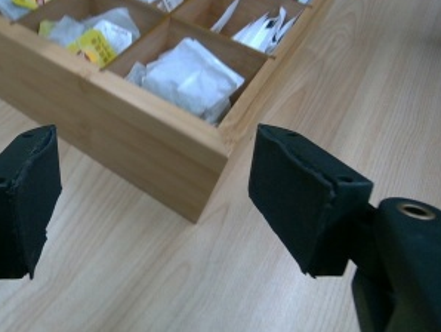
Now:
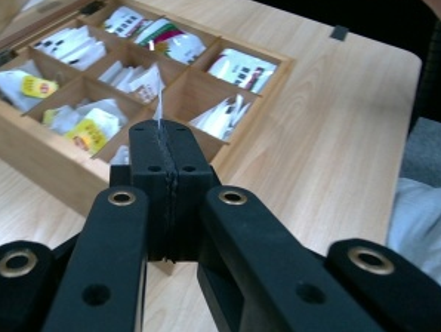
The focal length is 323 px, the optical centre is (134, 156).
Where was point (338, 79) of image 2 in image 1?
[386, 10]
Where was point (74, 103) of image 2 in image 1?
[76, 17]
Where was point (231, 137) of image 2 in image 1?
[276, 51]
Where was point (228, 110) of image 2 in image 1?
[269, 24]
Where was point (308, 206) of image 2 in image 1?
[358, 148]
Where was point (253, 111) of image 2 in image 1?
[303, 23]
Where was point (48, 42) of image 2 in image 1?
out of view
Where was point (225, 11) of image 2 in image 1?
out of view
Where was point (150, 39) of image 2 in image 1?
out of view
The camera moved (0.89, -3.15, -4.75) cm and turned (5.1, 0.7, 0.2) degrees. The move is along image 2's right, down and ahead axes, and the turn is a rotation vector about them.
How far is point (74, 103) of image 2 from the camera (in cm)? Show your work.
Match in image 1: (76, 17)
Lens distortion: small
With the camera's turn undone = (76, 17) rotated by (-5.1, -0.7, -0.2) degrees = (73, 50)
Parallax in y = 50 − 103 = -53 px
Pixels from centre = 50 − 156 = -106 px
Depth = (focal length × move down − pixels from centre × move ahead) ÷ parallax = (323 × (-3.15) − (-106) × (-4.75)) ÷ (-53) = (-1017.45 − 503.5) ÷ (-53) = -1520.95 ÷ (-53) = 28.7 cm
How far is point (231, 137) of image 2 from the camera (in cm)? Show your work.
Match in image 1: (276, 51)
Lens distortion: small
With the camera's turn undone = (276, 51) rotated by (-5.1, -0.7, -0.2) degrees = (268, 82)
Parallax in y = 82 − 137 = -55 px
Pixels from centre = 82 − 156 = -74 px
Depth = (focal length × move down − pixels from centre × move ahead) ÷ parallax = (323 × (-3.15) − (-74) × (-4.75)) ÷ (-55) = (-1017.45 − 351.5) ÷ (-55) = -1368.95 ÷ (-55) = 24.9 cm
